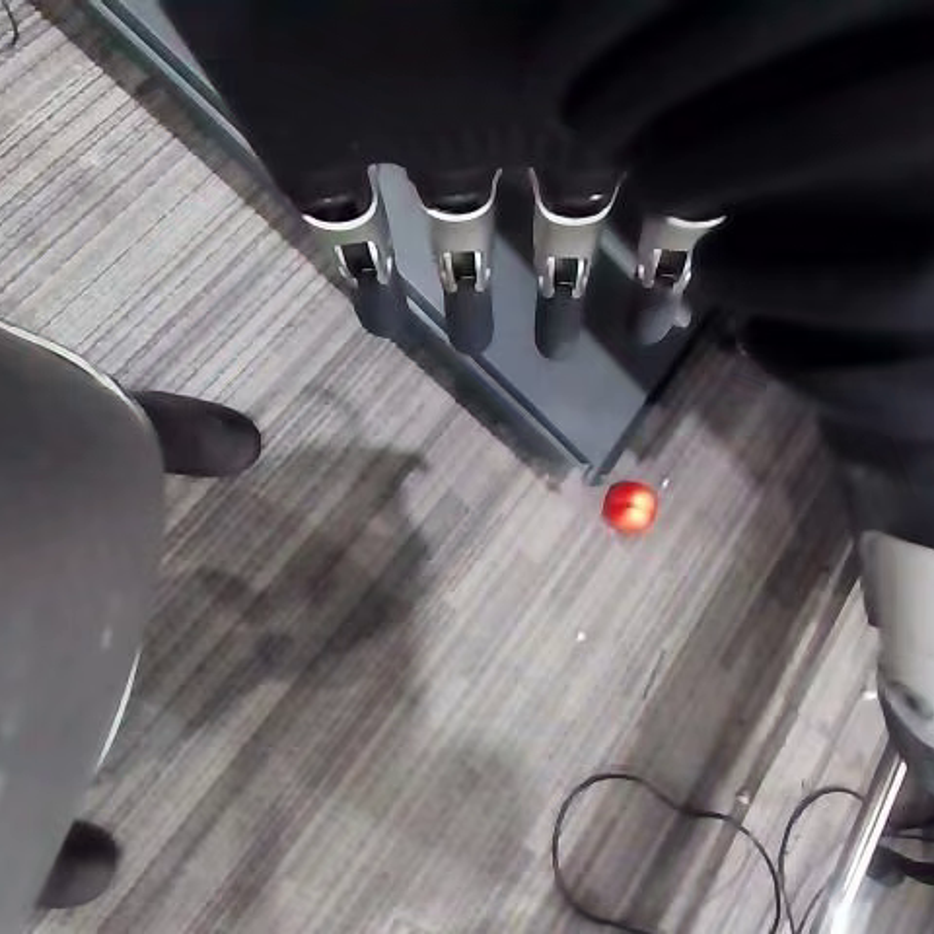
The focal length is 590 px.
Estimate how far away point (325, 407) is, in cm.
62.2
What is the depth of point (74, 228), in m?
0.541
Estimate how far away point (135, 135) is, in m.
0.565
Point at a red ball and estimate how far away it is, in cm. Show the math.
Location: (627, 501)
Endpoints: (629, 481), (629, 534)
Size in the image = 534 - 481 = 53 px
True size ≈ 6.4 cm
Depth = focal length · true size / size in the image = 590 · 6.4 / 53 = 71.2 cm
